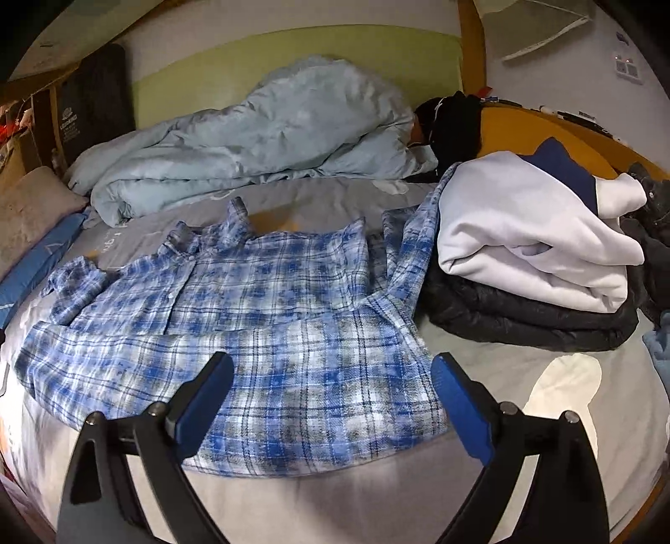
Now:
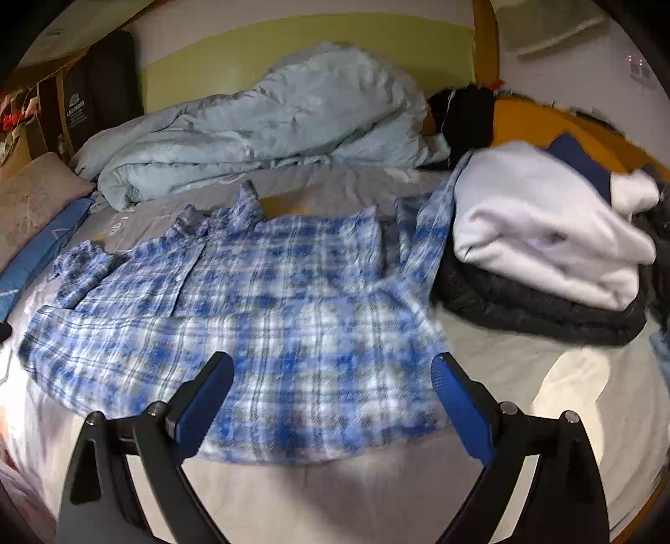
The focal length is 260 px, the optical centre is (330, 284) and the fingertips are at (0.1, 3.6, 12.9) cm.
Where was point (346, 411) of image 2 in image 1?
[333, 426]
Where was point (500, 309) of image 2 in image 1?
[487, 318]
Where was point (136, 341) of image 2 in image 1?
[130, 359]
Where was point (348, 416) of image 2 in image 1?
[335, 430]
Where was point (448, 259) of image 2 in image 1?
[433, 272]
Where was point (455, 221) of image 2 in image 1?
[439, 235]
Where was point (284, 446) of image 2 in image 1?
[275, 460]
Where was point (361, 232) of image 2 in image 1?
[348, 247]
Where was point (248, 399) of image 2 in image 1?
[239, 415]
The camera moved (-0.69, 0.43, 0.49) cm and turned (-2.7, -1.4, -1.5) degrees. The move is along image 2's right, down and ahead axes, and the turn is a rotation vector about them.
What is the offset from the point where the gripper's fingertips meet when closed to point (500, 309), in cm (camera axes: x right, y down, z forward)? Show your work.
Same point in image 1: (487, 318)
Lens distortion: too large to triangulate
Depth ≈ 21.6 cm
Right of the camera ≈ 16.8 cm
Down from the camera ≈ 2.5 cm
From the fingertips = (right, down, depth) − fingertips = (16.8, 2.5, 21.6) − (0.1, 3.6, 12.9) = (16.7, -1.1, 8.7) cm
Between the fingers? no
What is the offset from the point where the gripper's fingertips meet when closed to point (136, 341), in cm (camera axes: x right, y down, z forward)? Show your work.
Same point in image 1: (130, 359)
Lens distortion: too large to triangulate
Depth ≈ 23.8 cm
Right of the camera ≈ -23.0 cm
Down from the camera ≈ 6.8 cm
From the fingertips = (right, down, depth) − fingertips = (-23.0, 6.8, 23.8) − (0.1, 3.6, 12.9) = (-23.1, 3.2, 10.9) cm
Between the fingers? no
